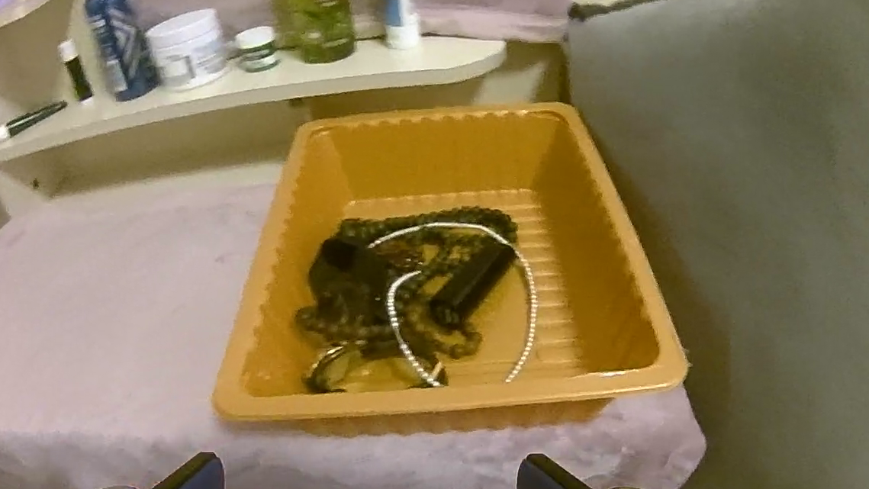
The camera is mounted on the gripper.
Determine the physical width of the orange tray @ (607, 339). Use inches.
8.2 inches.

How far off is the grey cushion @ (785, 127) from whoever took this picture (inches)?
8.6 inches.

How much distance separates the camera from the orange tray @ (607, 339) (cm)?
28.9 centimetres.

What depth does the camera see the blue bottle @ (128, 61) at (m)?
0.423 metres.

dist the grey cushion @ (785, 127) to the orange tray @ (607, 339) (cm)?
14.8 centimetres.

